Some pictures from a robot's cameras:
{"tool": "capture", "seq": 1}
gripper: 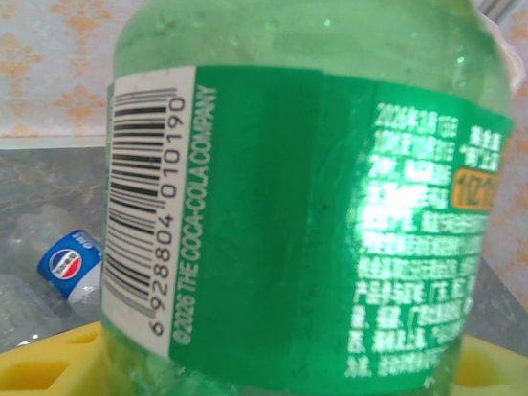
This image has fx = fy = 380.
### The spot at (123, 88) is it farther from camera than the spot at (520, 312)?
no

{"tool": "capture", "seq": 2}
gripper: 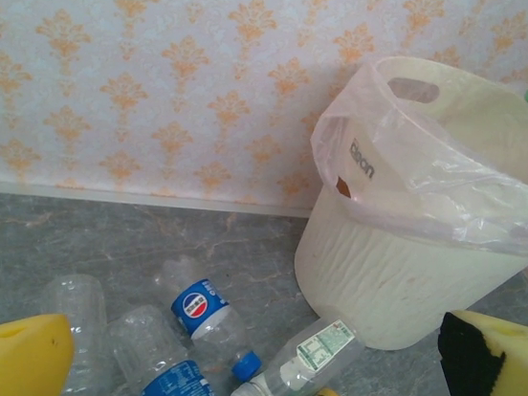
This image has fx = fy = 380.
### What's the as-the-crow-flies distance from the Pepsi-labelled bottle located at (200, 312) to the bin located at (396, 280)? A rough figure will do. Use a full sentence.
The straight-line distance between the Pepsi-labelled bottle located at (200, 312) and the bin located at (396, 280) is 8 inches.

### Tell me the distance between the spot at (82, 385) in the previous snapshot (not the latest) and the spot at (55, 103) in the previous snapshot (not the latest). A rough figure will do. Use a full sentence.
Measured point to point, the spot at (82, 385) in the previous snapshot (not the latest) and the spot at (55, 103) in the previous snapshot (not the latest) are 20 inches apart.

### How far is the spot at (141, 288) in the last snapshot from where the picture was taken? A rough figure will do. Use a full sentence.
The camera is separated from the spot at (141, 288) in the last snapshot by 18 inches.

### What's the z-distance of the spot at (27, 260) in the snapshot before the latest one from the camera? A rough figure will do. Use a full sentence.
From where the picture was taken, the spot at (27, 260) in the snapshot before the latest one is about 13 inches away.

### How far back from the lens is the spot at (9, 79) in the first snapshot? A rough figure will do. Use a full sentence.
The spot at (9, 79) in the first snapshot sits 17 inches from the camera.

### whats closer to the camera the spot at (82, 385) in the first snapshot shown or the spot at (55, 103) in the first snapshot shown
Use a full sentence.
Between the spot at (82, 385) in the first snapshot shown and the spot at (55, 103) in the first snapshot shown, the one closer to the camera is the spot at (82, 385) in the first snapshot shown.

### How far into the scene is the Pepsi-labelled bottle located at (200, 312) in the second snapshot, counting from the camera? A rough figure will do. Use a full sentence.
The photo places the Pepsi-labelled bottle located at (200, 312) in the second snapshot at a depth of 16 inches.

